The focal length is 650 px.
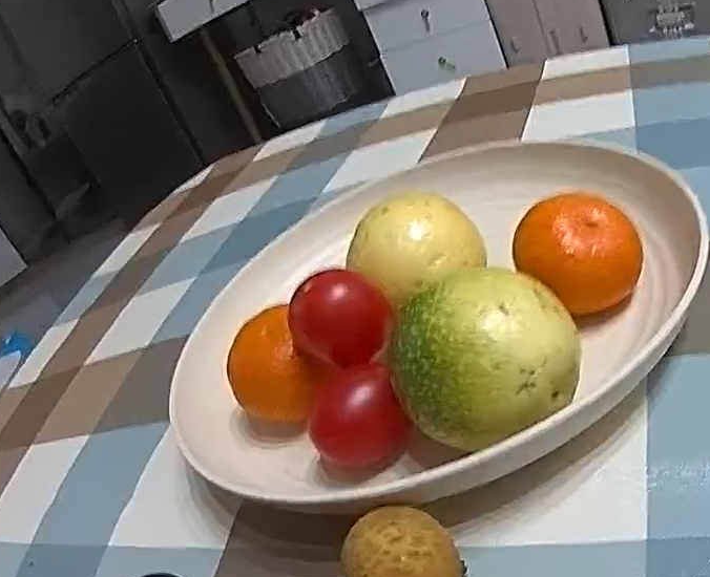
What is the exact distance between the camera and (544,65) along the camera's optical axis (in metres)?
0.478

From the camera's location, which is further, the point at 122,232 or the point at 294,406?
the point at 122,232

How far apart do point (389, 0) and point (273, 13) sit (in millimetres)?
620

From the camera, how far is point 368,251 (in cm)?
20.9

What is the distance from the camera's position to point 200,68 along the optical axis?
218.2 centimetres

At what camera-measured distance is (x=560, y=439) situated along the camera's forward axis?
0.473 ft

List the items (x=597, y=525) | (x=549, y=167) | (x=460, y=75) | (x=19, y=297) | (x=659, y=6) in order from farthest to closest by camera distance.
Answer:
(x=19, y=297) > (x=460, y=75) > (x=659, y=6) > (x=549, y=167) > (x=597, y=525)

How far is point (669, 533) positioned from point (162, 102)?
87.97 inches

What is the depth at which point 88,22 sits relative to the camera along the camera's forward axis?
6.489ft

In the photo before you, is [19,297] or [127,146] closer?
[127,146]

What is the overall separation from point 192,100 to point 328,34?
544mm

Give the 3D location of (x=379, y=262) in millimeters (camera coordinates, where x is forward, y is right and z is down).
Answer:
(204, 8, -8)

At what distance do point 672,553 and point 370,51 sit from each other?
208.0 cm

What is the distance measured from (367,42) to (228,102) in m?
0.549

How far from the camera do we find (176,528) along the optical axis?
0.215 m

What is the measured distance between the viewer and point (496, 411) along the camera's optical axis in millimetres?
143

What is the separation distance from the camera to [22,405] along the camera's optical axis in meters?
0.396

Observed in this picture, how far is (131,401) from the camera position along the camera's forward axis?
311 millimetres

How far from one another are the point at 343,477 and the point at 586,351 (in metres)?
0.083

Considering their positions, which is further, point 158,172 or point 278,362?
point 158,172

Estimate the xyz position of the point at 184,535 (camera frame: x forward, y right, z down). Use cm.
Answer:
(20.9, -6.3, 8.1)

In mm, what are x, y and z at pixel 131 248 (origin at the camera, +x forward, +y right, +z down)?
(543, -195, -44)

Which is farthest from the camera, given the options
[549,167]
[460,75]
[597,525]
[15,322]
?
[15,322]
